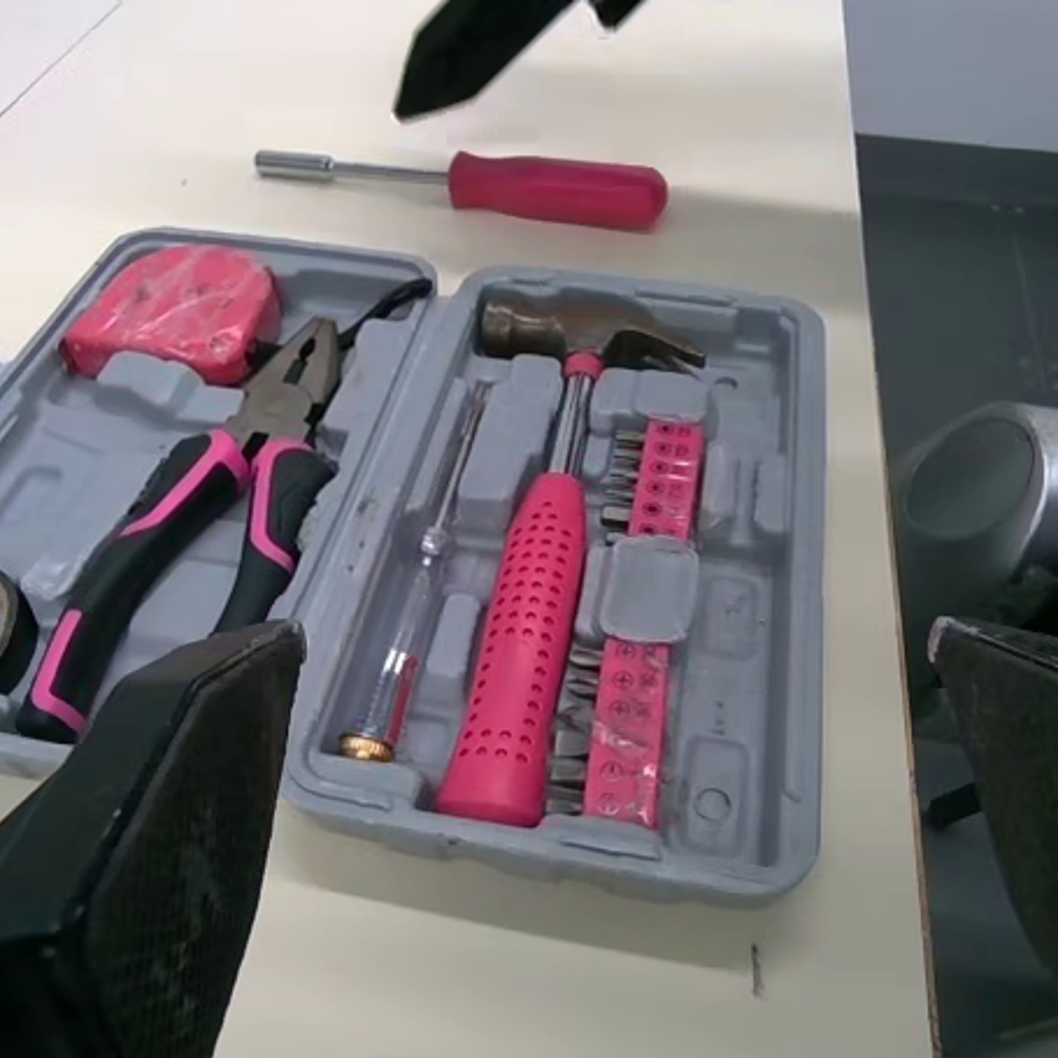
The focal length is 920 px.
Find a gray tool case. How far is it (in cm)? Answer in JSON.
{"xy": [40, 452], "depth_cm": 27.5}
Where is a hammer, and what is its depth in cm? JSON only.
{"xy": [594, 331], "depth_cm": 29.2}
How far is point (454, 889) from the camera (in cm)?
20.3
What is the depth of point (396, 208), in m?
0.371
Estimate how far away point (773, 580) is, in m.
0.248
